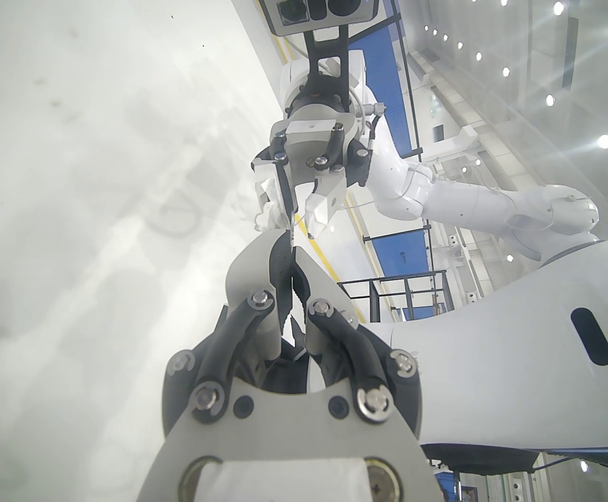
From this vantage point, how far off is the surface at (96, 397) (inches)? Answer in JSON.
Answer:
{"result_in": 6.1}
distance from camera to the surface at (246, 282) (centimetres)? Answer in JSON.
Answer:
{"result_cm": 10.1}
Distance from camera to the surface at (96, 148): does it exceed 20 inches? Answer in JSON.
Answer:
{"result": false}
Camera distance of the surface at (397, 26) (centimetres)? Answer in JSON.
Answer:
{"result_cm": 206.3}
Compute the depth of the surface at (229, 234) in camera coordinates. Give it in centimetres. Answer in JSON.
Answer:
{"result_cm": 31.9}
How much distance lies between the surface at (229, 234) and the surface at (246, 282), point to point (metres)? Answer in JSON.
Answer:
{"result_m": 0.233}
